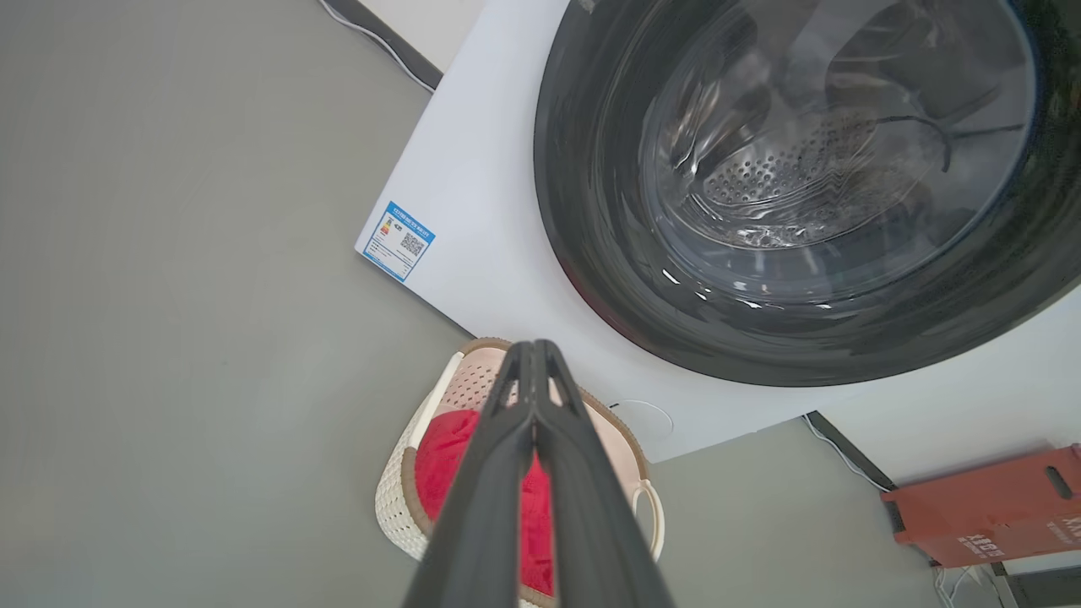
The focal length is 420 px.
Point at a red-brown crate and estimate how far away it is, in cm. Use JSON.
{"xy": [989, 516], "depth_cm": 135.3}
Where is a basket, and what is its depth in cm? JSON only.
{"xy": [393, 495], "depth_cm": 36.2}
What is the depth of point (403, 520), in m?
0.350
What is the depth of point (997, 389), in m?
1.204
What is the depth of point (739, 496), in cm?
98.9
